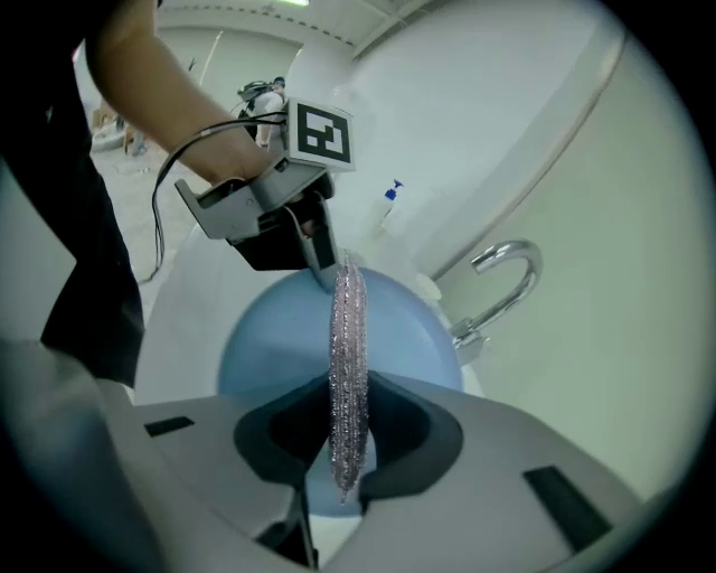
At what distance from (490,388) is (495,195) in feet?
1.700

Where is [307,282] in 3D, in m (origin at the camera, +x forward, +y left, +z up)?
(0.183, 0.051, 0.005)

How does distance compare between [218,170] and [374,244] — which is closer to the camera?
[218,170]

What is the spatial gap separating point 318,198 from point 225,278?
23.2 cm

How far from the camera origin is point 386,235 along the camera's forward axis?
538mm

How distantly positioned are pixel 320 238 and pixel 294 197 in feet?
0.146

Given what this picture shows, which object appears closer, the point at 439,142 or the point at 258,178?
the point at 258,178

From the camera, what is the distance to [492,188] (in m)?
0.321

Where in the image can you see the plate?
(280, 336)

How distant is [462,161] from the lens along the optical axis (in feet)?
1.119

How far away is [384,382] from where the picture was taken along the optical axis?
8.4cm

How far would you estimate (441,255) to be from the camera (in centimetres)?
49.9

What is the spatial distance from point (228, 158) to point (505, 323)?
596 mm

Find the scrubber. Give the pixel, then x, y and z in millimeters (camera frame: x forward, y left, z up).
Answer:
[348, 369], at (85, 3, -45)

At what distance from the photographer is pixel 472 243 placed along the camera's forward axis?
0.464 metres

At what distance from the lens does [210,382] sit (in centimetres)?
16.2

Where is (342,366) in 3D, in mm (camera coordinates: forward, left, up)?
(85, 6, -43)

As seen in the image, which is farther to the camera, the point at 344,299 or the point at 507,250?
the point at 507,250

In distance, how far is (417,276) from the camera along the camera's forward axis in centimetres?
34.3
